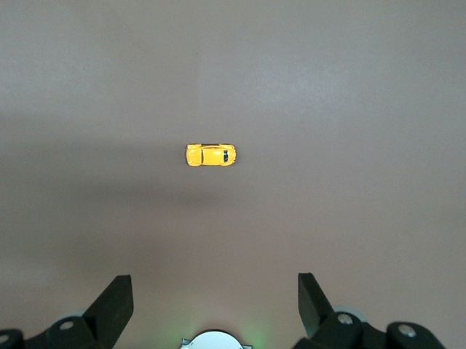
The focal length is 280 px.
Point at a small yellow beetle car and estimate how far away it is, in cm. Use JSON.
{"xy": [210, 155], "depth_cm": 58.8}
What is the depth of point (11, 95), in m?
0.610
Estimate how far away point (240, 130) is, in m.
0.609
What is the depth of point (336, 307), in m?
0.691
